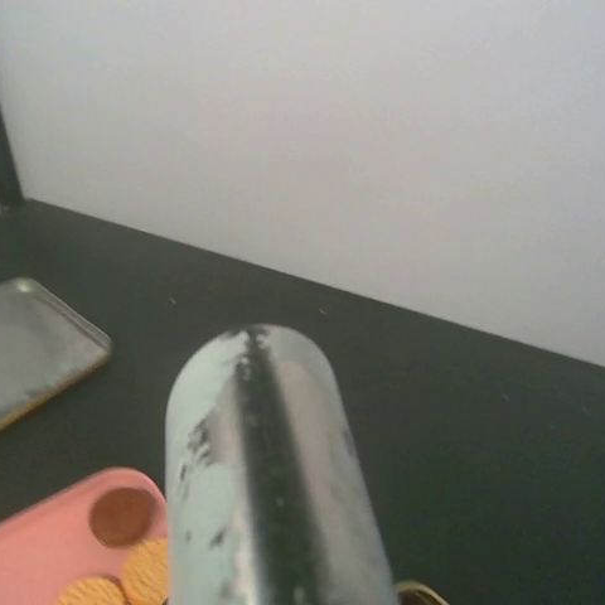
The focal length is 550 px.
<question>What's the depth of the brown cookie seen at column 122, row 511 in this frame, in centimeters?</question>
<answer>Roughly 40.0 cm.</answer>
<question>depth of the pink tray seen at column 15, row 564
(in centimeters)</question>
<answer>Close to 38.2 cm.</answer>
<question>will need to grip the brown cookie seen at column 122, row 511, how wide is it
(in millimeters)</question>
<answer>46 mm</answer>
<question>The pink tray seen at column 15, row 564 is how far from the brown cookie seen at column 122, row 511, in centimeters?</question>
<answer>Best guess: 8.0 cm.</answer>
